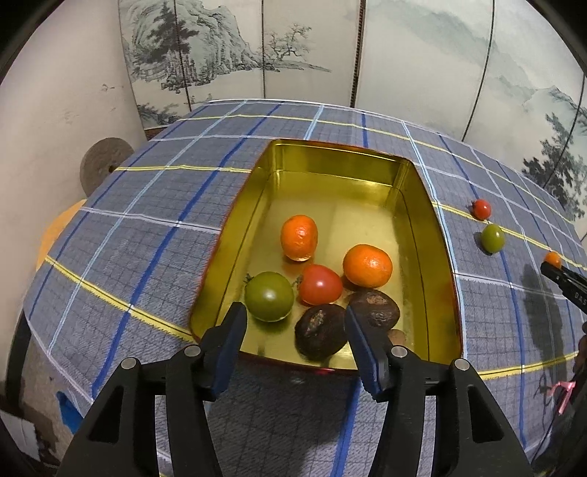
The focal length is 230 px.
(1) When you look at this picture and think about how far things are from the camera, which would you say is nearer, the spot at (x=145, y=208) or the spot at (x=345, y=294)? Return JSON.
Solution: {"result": "spot at (x=345, y=294)"}
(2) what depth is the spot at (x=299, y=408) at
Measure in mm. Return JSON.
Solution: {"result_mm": 129}
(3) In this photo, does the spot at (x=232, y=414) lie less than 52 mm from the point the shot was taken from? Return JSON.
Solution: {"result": false}
